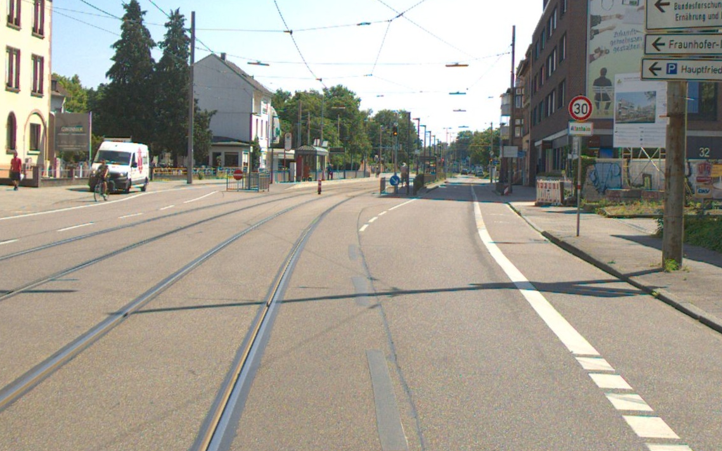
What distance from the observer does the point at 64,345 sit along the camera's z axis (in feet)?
28.9

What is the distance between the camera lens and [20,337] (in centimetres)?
905

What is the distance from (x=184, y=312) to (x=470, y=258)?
28.2 ft

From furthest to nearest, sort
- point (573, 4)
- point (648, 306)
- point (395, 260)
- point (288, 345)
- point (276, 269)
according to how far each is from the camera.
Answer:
point (573, 4) → point (395, 260) → point (276, 269) → point (648, 306) → point (288, 345)

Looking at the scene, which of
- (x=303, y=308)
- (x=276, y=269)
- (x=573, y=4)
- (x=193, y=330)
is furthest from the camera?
(x=573, y=4)

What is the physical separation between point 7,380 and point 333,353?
255cm

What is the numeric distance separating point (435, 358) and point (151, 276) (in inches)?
263

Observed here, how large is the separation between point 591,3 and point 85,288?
178ft

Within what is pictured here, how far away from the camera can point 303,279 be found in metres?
14.2

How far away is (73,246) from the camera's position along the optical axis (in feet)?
62.8

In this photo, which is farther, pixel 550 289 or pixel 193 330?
pixel 550 289

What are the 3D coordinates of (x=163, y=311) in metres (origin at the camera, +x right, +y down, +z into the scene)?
(-2.05, 0.85, 10.82)

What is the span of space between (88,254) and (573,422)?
12.4 meters

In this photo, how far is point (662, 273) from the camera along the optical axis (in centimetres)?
1543

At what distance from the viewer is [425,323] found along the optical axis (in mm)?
10412

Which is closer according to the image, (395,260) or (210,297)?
(210,297)

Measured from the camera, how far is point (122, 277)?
551 inches

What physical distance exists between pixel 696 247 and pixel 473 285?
344 inches

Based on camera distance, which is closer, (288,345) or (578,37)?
(288,345)

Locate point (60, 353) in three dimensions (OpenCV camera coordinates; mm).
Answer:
(-2372, 964, 8301)

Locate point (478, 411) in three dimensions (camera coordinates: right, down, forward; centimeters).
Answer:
(76, 115, 666)

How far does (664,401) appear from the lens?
7.29 meters

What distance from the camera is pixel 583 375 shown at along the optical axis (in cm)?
794
